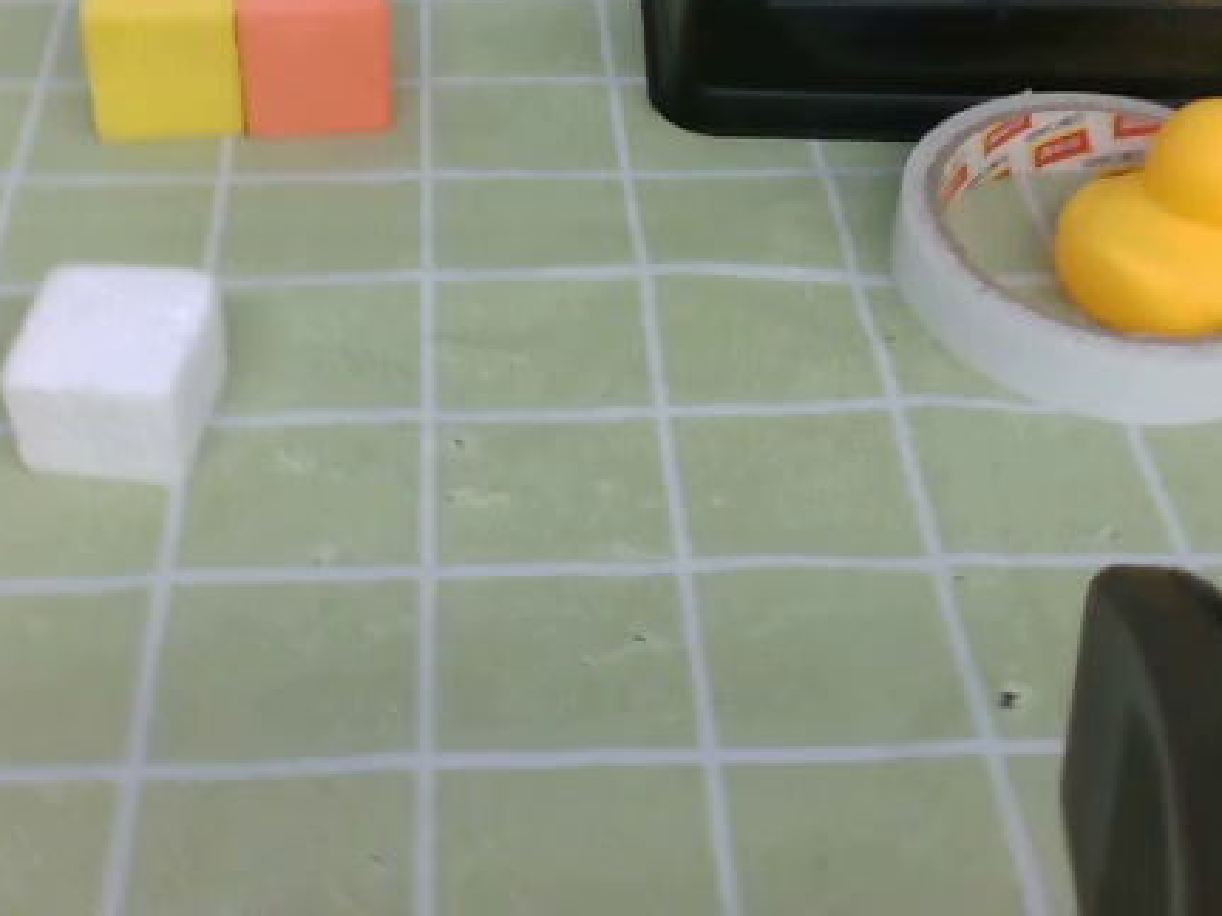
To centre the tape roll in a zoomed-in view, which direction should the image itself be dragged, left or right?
left
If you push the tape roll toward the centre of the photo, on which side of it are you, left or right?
right
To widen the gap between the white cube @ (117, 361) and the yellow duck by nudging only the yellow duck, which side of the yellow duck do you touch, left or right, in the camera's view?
left
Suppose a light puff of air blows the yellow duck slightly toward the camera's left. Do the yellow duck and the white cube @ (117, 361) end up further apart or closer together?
closer together
